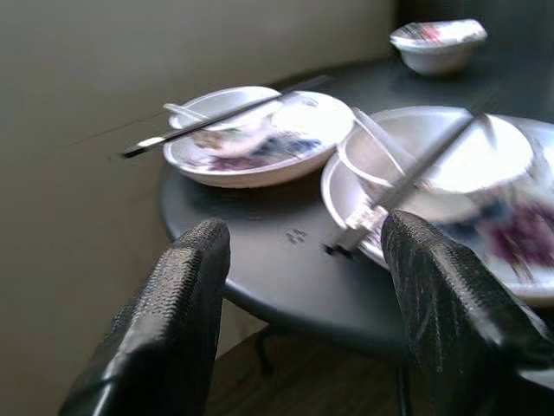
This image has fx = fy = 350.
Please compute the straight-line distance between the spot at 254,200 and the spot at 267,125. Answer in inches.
4.1 in.
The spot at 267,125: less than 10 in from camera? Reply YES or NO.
NO.
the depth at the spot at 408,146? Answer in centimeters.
30.7 cm.
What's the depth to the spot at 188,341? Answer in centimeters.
6.2 cm.
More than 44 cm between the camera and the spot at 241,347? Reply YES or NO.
YES.
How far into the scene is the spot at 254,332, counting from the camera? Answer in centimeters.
100.0 cm.
